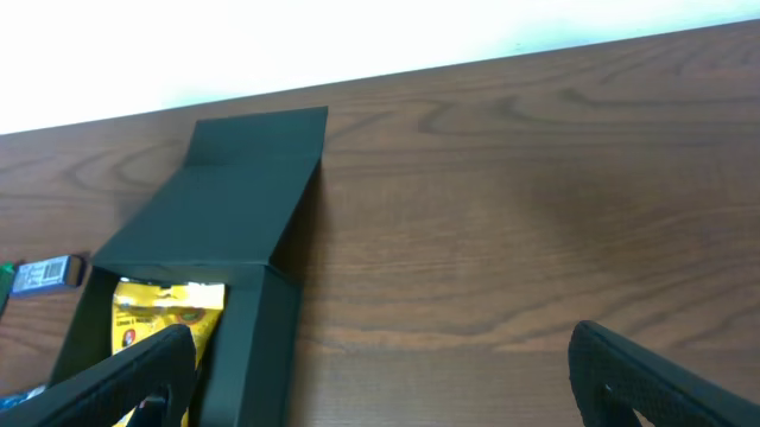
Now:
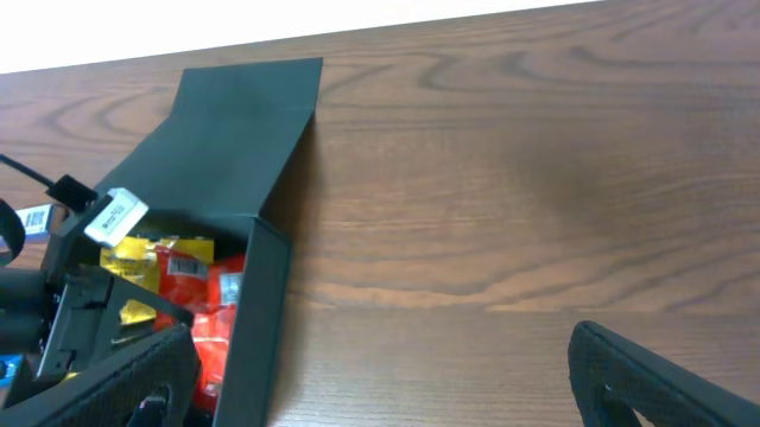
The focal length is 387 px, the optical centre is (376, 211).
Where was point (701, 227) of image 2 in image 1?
[702, 260]
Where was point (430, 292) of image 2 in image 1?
[438, 333]
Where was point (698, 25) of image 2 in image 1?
[681, 66]
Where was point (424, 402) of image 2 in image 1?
out of view
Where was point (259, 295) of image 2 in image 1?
[269, 342]
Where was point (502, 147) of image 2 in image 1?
[502, 187]
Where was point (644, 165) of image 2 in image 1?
[641, 201]
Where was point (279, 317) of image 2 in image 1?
[289, 362]
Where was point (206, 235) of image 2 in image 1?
[216, 282]
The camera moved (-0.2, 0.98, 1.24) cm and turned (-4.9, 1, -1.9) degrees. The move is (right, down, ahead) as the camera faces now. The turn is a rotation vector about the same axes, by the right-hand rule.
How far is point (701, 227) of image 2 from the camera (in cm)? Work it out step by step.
Same point in image 1: (702, 260)
Lens distortion: small
With the camera's turn undone = (702, 260) rotated by (4.9, -1, 1.9) degrees = (687, 237)
Disparity in x = 687 - 701 = -14 px
Pixels from centre = 687 - 376 = 311 px
Depth = (focal length * move right - pixels from centre * move ahead) / disparity = (387 * (-0.2) - 311 * 1.24) / (-14) = (-77.4 - 385.64) / (-14) = -463.04 / (-14) = 33.1 cm
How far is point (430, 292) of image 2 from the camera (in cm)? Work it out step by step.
Same point in image 1: (438, 333)
Lens distortion: small
With the camera's turn undone = (438, 333) rotated by (4.9, -1, 1.9) degrees = (426, 299)
Disparity in y = 299 - 292 = 7 px, too small to triangulate
Depth ~ 35.9 cm
